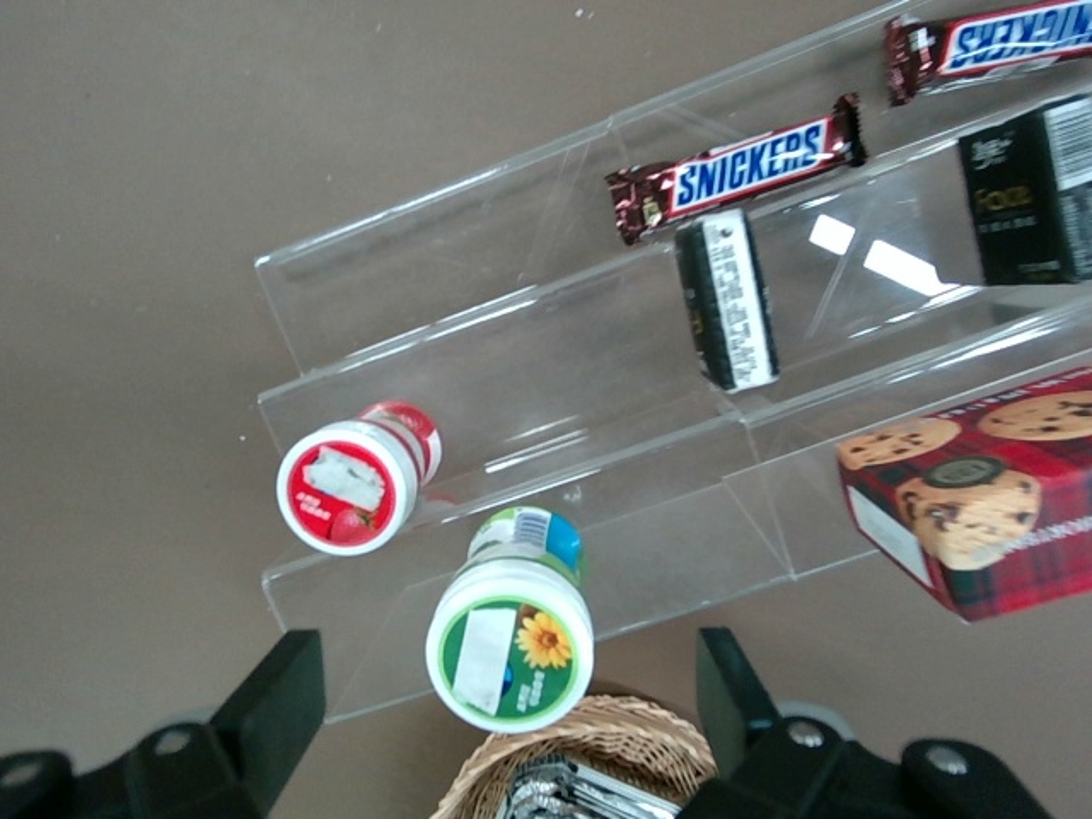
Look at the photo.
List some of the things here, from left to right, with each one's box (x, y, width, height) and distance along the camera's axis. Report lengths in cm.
clear acrylic shelf: [258, 0, 834, 720], 42.7 cm
white plastic bottle: [276, 401, 166, 155], 26.5 cm
white plastic bottle: [427, 507, 167, 225], 21.0 cm
wicker basket: [432, 696, 283, 123], 43.0 cm
Snickers candy bar: [606, 94, 261, 150], 36.9 cm
Snickers candy bar: [674, 210, 104, 182], 27.7 cm
red cookie box: [838, 367, 254, 254], 19.7 cm
Snickers candy bar: [886, 0, 206, 106], 34.4 cm
small black box: [959, 96, 133, 189], 27.2 cm

